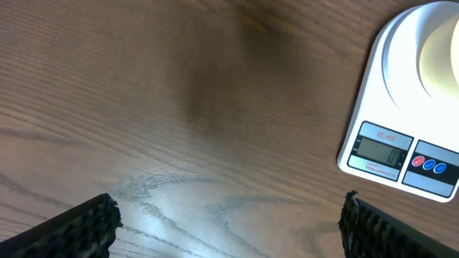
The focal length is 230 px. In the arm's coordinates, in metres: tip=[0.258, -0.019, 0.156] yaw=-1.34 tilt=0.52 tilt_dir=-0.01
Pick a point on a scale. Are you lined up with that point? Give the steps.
Scale: at (399, 151)
Going straight down, the gripper lands at: (210, 166)
Gap right in the image ≈ 0.213 m
Gap up in the image ≈ 0.018 m
Image right, in the arm's axes = (cos(yaw), sin(yaw)) = (cos(-1.34), sin(-1.34)) = (0.229, -0.973)
Image up, in the arm's axes = (-sin(yaw), cos(yaw)) = (0.973, 0.229)
Move = gap right * image right + gap up * image up = 0.213 * (0.229, -0.973) + 0.018 * (0.973, 0.229) = (0.066, -0.203) m
Target = tip + move = (0.258, -0.019) + (0.066, -0.203) = (0.324, -0.222) m
Distance to move = sqrt(0.066^2 + (-0.203)^2) = 0.213 m
Lined up (within 0.02 m)? 0.213 >= 0.02, so no
